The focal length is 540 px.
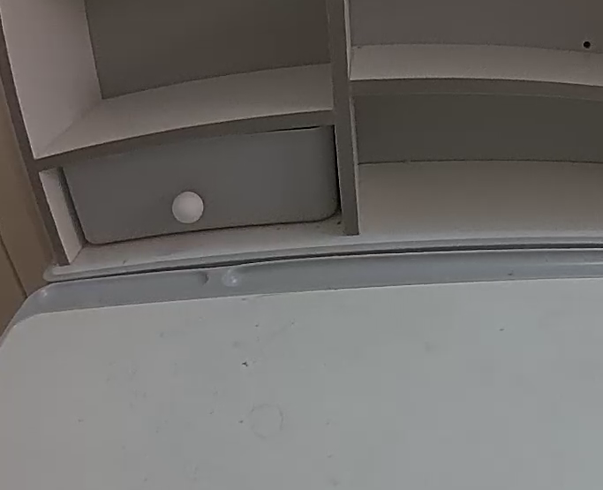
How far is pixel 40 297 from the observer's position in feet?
1.424

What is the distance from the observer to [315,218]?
45.3 centimetres

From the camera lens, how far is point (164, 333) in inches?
14.42

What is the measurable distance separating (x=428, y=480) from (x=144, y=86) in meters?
0.471

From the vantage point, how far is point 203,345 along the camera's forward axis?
348mm

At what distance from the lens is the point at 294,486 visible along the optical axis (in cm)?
24.6

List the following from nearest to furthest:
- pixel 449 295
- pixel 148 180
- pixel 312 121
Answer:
pixel 449 295
pixel 312 121
pixel 148 180

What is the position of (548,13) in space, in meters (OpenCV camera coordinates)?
(0.227, -0.240, 0.463)

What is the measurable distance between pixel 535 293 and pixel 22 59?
17.55 inches

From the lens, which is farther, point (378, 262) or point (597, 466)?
point (378, 262)

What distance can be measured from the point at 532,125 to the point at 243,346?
1.245 ft

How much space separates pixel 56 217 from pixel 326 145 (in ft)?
0.804

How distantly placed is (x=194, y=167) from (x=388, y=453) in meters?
0.280

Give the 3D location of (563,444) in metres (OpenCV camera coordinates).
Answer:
(0.133, 0.099, 0.239)

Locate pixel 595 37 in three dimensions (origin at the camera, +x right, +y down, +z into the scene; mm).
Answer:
(281, -226, 465)

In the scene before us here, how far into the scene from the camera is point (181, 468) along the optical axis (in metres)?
0.265

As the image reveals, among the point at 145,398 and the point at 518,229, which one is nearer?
the point at 145,398

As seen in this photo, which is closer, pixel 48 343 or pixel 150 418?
pixel 150 418

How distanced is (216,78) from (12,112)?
20.4 centimetres

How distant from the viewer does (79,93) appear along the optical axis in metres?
0.500

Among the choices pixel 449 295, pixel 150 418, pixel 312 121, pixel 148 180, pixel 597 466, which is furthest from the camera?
pixel 148 180

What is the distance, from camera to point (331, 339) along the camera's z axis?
33.6 centimetres

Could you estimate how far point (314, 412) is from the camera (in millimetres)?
286
